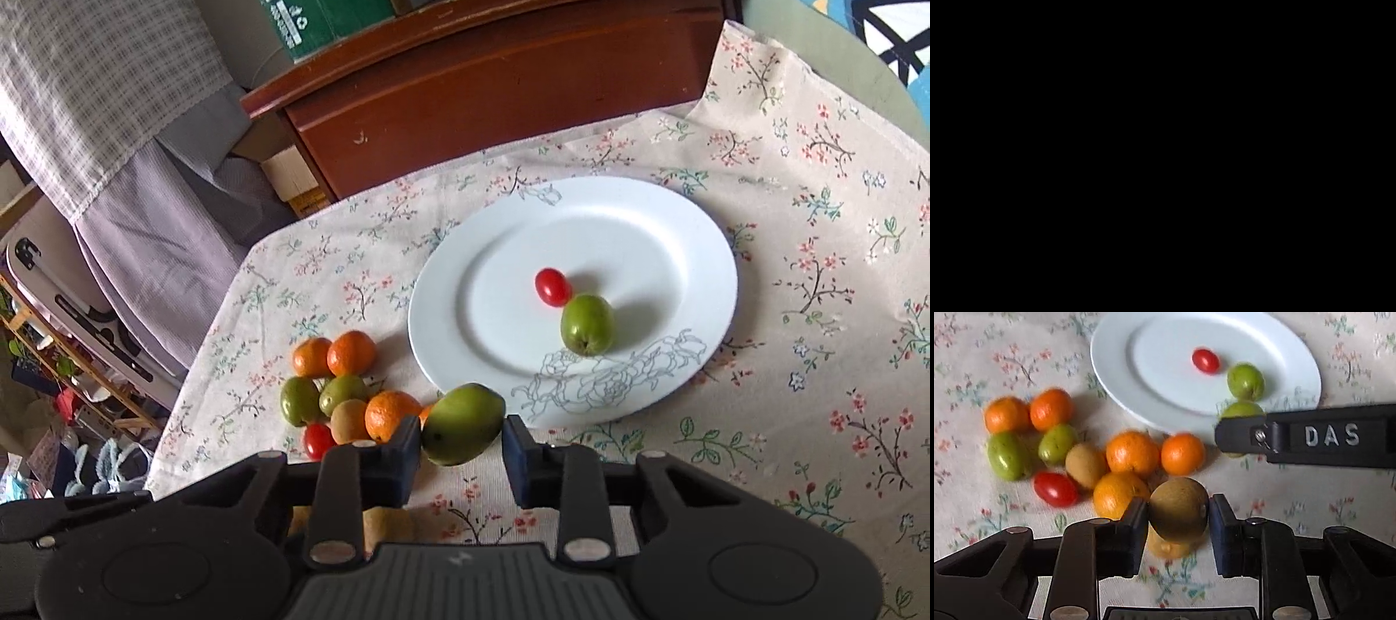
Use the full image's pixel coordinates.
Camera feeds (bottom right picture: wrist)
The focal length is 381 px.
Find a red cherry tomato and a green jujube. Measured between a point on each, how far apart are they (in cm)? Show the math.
Red cherry tomato: pixel (1205, 360), depth ≈ 31.5 cm
Green jujube: pixel (1245, 382), depth ≈ 29.0 cm
Gap across the image ≈ 3.6 cm
Depth gap = 31.5 - 29.0 = 2.5 cm
Straight-line distance = sqrt(gap across the image^2 + depth gap^2) = sqrt(3.6^2 + 2.5^2) = 4.4 cm
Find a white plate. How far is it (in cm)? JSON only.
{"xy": [1119, 372], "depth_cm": 29.8}
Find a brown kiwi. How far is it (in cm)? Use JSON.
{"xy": [1179, 508], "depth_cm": 13.8}
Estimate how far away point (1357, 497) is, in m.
0.259
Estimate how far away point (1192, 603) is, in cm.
19.2
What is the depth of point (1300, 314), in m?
0.423
